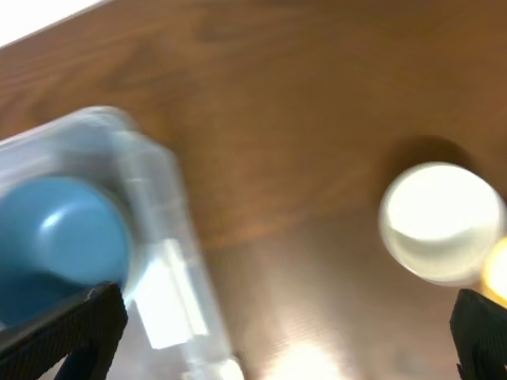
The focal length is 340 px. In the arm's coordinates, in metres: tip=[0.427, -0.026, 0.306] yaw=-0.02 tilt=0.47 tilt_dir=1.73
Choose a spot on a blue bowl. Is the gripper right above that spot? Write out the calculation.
Blue bowl: pixel (52, 243)
Spot straight below the gripper: (308, 226)
Gap right in the picture ≈ -0.301 m
Gap up in the picture ≈ -0.021 m
Picture right, in the arm's axes = (cos(yaw), sin(yaw)) = (cos(-0.02), sin(-0.02)) = (1.000, -0.020)
Picture up, in the arm's axes = (-sin(yaw), cos(yaw)) = (0.020, 1.000)
Move = gap right × picture right + gap up × picture up = -0.301 × (1.000, -0.020) + (-0.021) × (0.020, 1.000) = (-0.301, -0.015) m
Target = tip + move = (0.427, -0.026) + (-0.301, -0.015) = (0.126, -0.041) m
Distance to move = √((-0.301)² + (-0.015)²) = 0.301 m
Lined up (within 0.02 m)? 0.301 ≥ 0.02, so no
